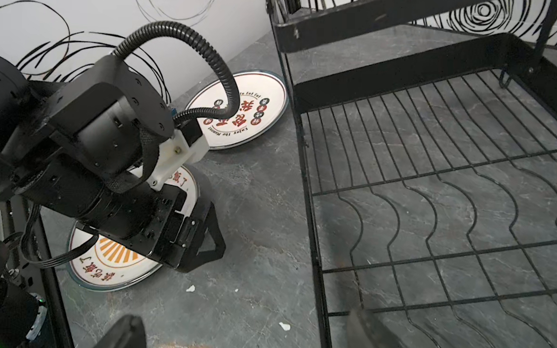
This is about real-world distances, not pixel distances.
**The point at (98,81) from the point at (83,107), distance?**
0.020 m

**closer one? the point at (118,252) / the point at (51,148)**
The point at (51,148)

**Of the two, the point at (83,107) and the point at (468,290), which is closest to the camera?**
The point at (83,107)

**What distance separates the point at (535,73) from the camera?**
0.393 m

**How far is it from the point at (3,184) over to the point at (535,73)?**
0.543 m

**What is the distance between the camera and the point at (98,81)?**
0.198 m

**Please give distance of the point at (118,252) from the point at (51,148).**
0.240 m

